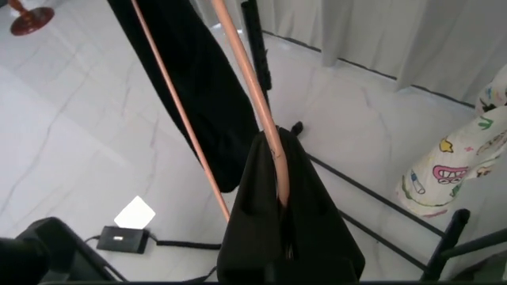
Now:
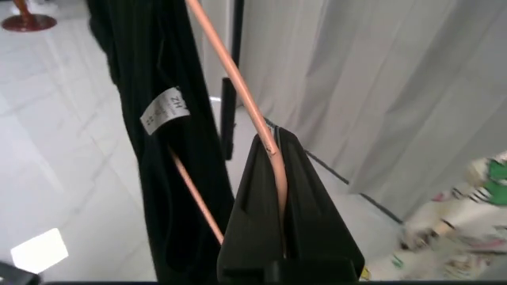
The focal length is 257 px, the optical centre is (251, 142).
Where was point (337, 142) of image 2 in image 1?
[373, 40]
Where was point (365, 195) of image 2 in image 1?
[417, 85]
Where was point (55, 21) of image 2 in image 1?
[51, 11]
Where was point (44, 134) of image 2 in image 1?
[95, 122]
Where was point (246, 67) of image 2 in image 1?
out of view
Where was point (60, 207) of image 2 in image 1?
[135, 178]
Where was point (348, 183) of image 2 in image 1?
[396, 78]
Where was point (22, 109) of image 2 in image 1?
[67, 106]
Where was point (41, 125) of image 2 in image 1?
[88, 114]
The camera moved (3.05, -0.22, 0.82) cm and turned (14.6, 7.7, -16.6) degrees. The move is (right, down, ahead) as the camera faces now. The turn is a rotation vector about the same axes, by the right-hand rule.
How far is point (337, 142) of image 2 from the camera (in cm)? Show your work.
Same point in image 1: (373, 40)
Lens distortion: small
Corrected for the turn = (373, 40) rotated by (-14.6, -7.7, 16.6) degrees = (341, 143)
Disparity in x = 341 − 337 = 4 px, too small to triangulate
Estimated depth ≈ 138.5 cm
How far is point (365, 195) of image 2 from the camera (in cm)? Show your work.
Same point in image 1: (417, 85)
Lens distortion: small
Corrected for the turn = (417, 85) rotated by (-14.6, -7.7, 16.6) degrees = (371, 193)
Disparity in x = 371 − 365 = 6 px, too small to triangulate
Estimated depth ≈ 134.7 cm
